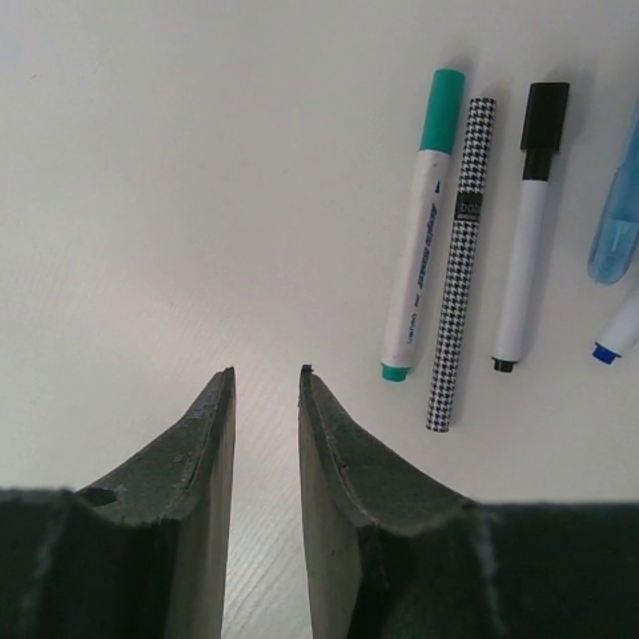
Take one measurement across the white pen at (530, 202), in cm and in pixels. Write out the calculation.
True size: about 10.4 cm
Edge pixels: (503, 372), (550, 83)
Size in the image = sqrt((550 - 503)^2 + (372 - 83)^2) = 293 px
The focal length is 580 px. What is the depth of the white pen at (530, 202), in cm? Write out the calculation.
Distance = focal length * true size / size in the image = 580 * 10.4 / 293 = 20.6 cm
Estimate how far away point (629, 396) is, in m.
0.202
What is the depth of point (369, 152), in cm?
24.0
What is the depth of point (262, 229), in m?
0.267
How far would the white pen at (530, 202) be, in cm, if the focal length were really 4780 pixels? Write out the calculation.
Distance = focal length * true size / size in the image = 4780 * 10.4 / 293 = 169.7 cm
